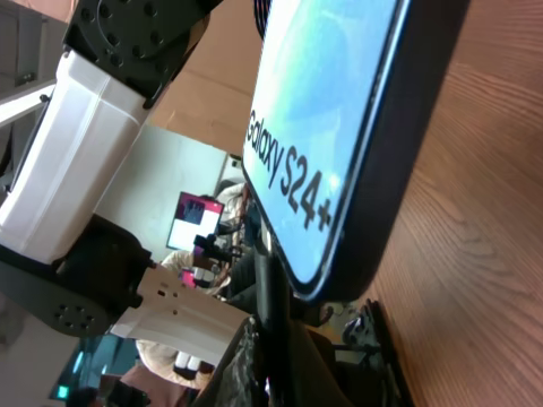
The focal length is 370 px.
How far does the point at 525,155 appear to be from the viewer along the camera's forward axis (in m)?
0.38

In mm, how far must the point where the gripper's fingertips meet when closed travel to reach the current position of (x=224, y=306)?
314

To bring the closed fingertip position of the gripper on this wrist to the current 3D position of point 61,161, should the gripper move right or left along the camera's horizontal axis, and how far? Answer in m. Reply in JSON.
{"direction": "left", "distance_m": 0.148}

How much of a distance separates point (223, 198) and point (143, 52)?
11.306 feet

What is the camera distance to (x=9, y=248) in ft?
0.97

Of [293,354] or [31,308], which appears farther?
[31,308]

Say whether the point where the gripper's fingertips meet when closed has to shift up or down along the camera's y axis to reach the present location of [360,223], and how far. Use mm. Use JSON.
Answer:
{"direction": "up", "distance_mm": 32}

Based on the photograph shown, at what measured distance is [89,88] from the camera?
0.23 meters

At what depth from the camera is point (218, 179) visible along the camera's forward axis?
376.2 cm

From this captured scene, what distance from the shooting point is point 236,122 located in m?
0.83

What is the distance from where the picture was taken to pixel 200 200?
2.74 meters

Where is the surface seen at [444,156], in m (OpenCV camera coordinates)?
(0.253, -0.069, 0.527)

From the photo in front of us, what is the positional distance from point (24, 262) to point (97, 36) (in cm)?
19.6

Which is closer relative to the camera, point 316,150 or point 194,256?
point 316,150

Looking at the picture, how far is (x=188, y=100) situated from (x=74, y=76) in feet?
2.03

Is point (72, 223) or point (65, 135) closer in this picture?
point (65, 135)

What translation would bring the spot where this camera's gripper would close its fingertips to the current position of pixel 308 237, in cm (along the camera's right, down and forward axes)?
(0.3, -2.9, -4.1)

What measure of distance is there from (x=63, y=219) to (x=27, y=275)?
0.06 meters

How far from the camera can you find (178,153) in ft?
12.11

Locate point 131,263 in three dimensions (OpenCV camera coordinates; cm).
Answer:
(-13.1, 5.7, 34.8)

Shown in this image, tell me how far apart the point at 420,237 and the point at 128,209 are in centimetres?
358.7

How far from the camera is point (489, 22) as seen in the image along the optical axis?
515 mm

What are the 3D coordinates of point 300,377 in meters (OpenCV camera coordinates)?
(0.005, 0.030, 0.063)

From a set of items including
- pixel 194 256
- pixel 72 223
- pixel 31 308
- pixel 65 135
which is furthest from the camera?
pixel 194 256

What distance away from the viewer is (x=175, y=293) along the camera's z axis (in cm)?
36.8

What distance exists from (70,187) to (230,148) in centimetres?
57.6

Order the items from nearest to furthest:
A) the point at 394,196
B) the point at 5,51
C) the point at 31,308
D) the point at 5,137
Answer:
the point at 394,196 → the point at 31,308 → the point at 5,51 → the point at 5,137
